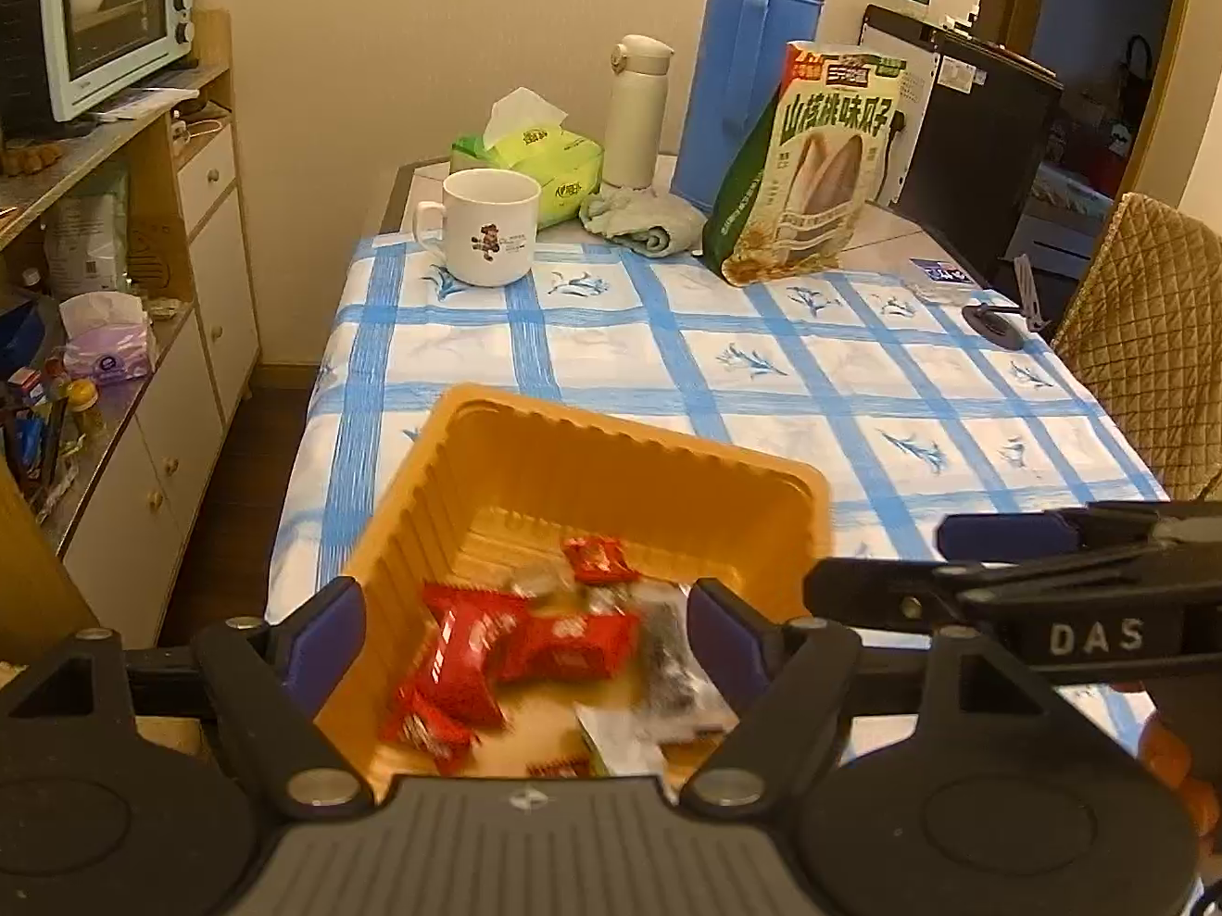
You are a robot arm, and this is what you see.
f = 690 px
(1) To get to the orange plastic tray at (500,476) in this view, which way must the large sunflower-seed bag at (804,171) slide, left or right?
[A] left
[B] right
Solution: A
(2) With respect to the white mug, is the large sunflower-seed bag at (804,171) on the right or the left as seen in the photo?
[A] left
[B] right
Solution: B
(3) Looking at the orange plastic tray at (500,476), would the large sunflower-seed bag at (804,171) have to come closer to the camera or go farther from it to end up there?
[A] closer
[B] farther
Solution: A
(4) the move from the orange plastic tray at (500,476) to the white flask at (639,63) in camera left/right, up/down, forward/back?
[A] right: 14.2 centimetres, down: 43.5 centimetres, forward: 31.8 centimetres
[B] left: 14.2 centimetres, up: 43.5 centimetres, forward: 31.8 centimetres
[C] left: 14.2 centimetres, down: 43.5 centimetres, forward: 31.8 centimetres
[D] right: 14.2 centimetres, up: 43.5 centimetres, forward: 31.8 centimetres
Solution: D
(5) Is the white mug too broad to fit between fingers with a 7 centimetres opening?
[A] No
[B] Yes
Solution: B
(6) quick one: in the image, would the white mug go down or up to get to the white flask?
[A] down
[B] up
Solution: B
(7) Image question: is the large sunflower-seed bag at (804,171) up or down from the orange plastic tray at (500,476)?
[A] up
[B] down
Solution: A
